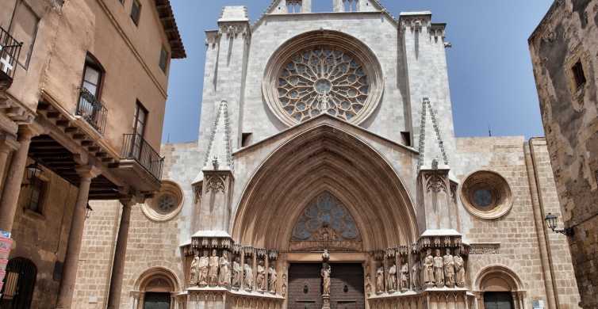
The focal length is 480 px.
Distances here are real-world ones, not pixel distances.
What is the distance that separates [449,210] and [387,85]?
20.7ft

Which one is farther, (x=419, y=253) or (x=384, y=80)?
(x=384, y=80)

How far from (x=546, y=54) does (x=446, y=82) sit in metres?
5.61

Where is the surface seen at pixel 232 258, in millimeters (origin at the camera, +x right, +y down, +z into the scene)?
(-1933, 3044, 14008)

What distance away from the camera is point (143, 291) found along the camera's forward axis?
1589 cm

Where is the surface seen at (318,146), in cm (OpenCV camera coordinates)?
(64, -25, 1571)

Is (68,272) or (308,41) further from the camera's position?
(308,41)

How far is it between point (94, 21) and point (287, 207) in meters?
8.61

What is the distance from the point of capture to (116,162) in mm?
9953

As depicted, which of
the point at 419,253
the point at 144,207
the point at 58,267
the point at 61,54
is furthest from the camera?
the point at 144,207

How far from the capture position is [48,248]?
10477 millimetres

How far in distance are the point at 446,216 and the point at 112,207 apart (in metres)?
11.2

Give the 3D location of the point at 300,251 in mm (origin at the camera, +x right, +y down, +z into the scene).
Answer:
(65, 3184, 15727)

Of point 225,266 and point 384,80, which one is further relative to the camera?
point 384,80

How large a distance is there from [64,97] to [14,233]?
3.18 m

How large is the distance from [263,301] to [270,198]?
317 centimetres

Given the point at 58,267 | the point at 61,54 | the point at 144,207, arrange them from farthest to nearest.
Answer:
the point at 144,207 > the point at 58,267 > the point at 61,54

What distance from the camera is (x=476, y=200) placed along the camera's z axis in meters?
16.6

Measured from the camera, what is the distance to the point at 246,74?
735 inches

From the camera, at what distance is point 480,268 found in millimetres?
15344

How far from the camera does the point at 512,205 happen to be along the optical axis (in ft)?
52.6

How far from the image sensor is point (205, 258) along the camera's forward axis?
13516 mm

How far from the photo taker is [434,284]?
505 inches
